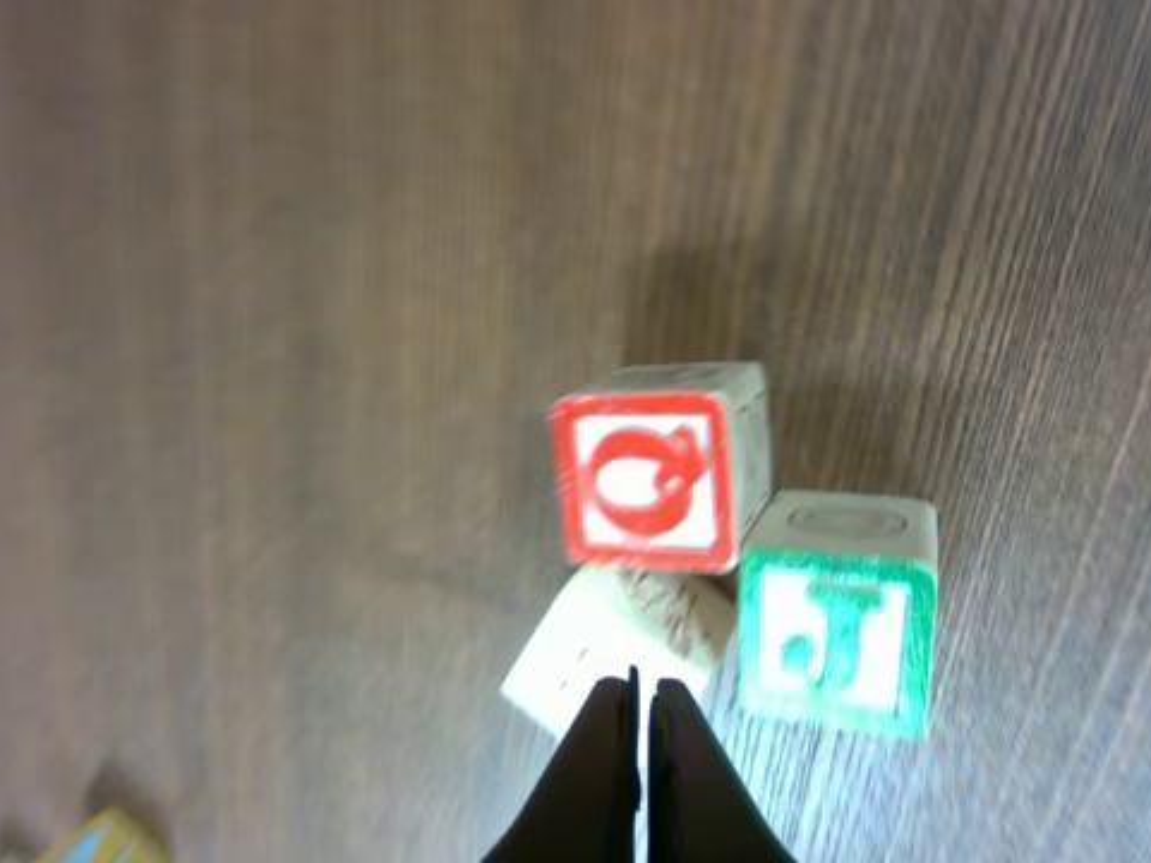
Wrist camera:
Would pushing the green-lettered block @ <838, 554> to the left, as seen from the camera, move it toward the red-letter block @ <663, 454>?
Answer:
yes
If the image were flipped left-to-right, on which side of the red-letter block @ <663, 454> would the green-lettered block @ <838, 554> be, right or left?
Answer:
left
